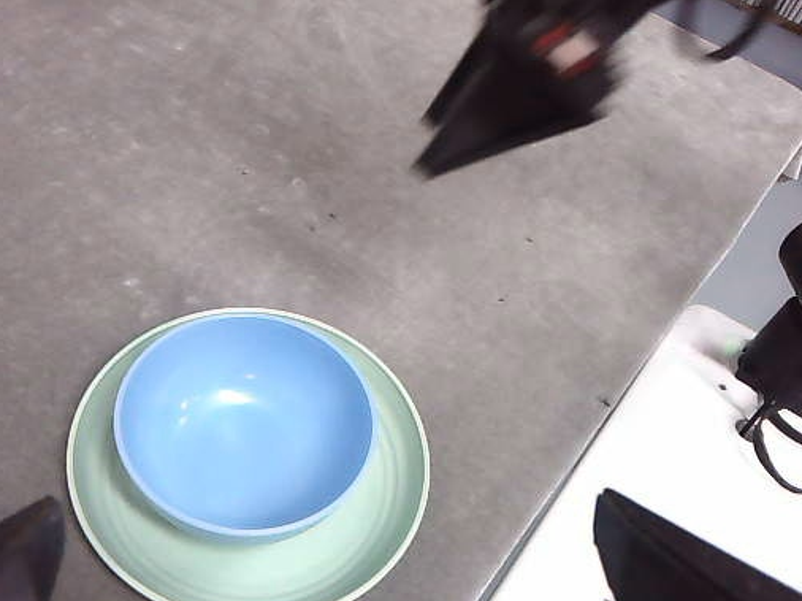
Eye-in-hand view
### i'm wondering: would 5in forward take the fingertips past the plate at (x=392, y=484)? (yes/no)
No.

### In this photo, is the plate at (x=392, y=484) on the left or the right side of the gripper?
Right.

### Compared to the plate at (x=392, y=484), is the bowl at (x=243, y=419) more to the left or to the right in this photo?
Left.

